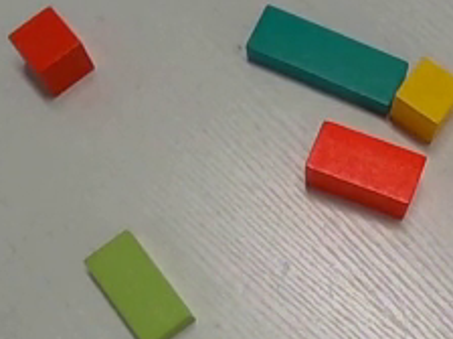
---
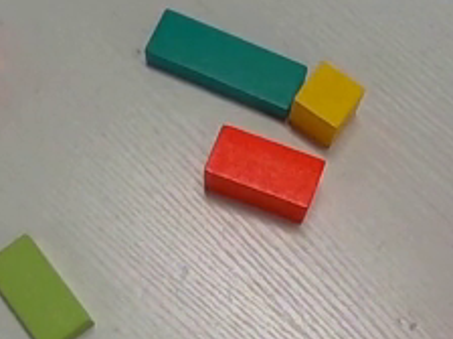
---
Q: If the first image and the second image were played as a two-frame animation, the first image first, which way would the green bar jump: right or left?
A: left
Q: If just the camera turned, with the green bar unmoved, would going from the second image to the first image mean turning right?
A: no
